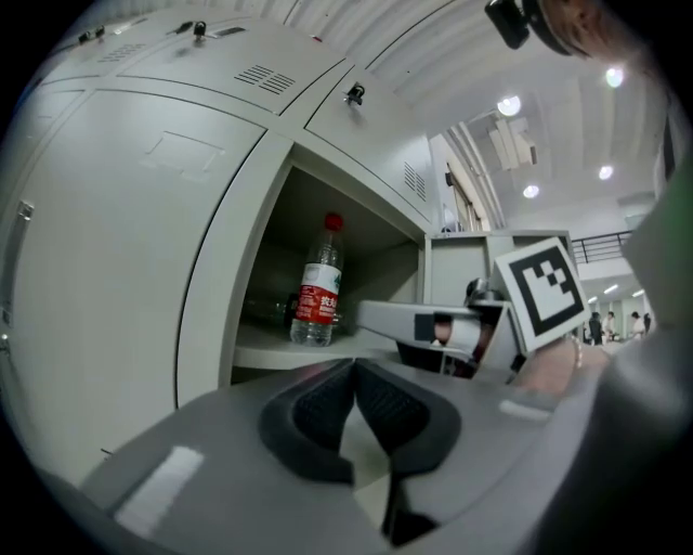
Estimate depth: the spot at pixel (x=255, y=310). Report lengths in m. 0.396 meters from the camera.
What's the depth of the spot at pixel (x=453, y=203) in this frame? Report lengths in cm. Close to 179.0 centimeters.
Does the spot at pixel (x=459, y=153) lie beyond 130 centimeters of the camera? yes
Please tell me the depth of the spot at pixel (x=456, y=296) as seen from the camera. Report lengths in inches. Roughly 8.9 inches.
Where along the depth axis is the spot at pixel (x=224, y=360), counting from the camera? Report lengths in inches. Estimated at 3.8 inches.
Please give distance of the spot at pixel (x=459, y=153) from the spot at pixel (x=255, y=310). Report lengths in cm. They're about 487.7 centimeters apart.
